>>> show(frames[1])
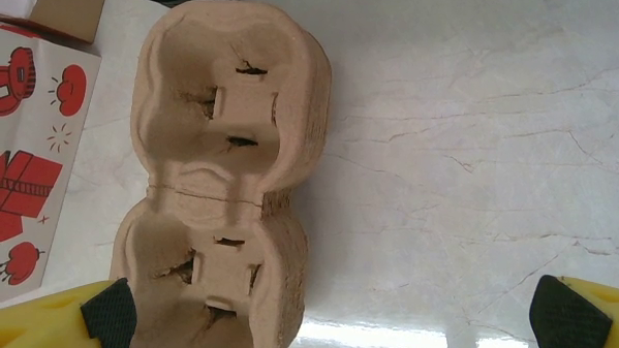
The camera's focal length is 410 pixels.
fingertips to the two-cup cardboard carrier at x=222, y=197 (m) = 0.133
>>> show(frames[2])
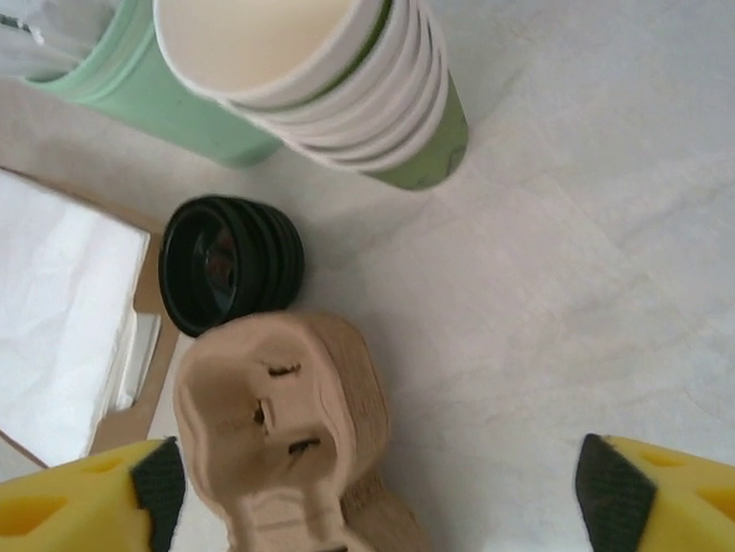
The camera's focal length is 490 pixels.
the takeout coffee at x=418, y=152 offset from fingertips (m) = right: 0.020, up: 0.021 and forward: 0.177
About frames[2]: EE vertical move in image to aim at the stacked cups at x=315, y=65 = up
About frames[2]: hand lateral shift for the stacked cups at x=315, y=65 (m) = left: 0.019
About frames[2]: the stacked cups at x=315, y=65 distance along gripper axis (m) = 0.097
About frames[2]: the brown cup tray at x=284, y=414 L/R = left
